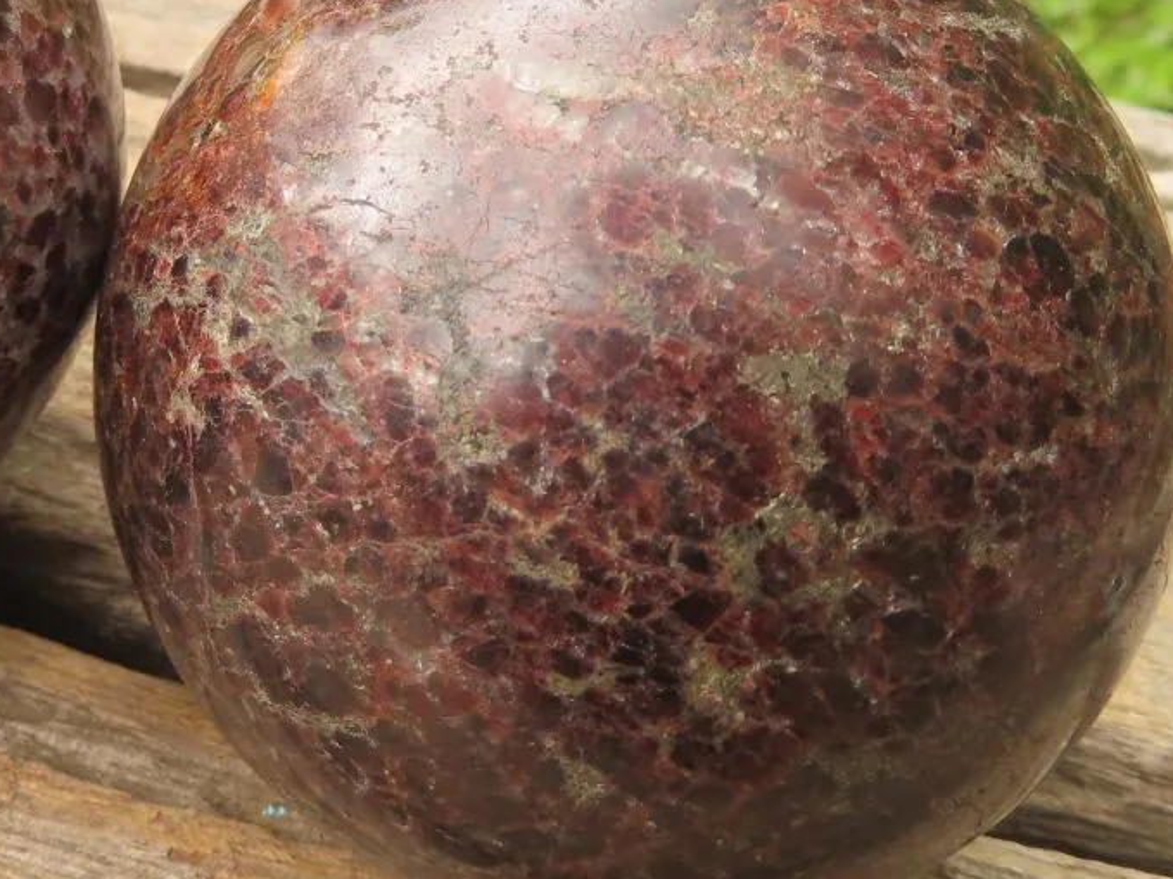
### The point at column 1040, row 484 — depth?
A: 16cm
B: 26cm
B

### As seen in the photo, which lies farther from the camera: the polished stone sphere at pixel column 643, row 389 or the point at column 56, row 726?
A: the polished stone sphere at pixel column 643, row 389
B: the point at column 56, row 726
B

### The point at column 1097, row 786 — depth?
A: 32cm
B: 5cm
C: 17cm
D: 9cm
A

